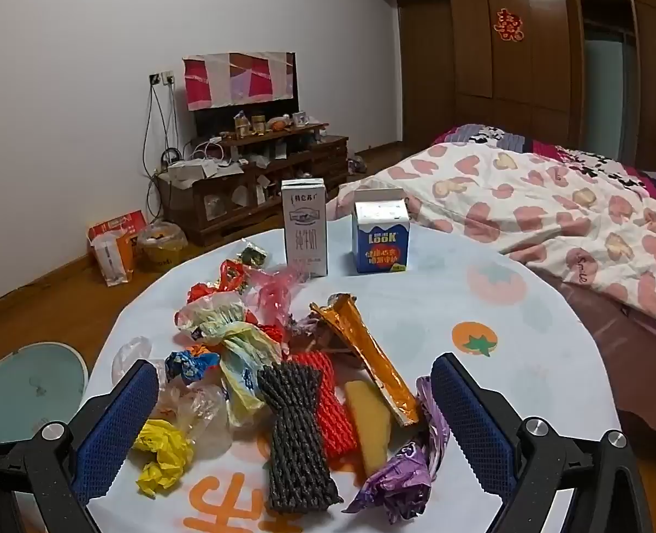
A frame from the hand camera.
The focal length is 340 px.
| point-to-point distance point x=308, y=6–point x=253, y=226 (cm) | 215 |
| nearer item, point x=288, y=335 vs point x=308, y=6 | point x=288, y=335 |
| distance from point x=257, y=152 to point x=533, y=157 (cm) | 166 |
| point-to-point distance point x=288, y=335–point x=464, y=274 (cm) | 27 |
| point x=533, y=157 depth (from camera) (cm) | 115 |
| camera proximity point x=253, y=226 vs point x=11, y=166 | point x=11, y=166 |
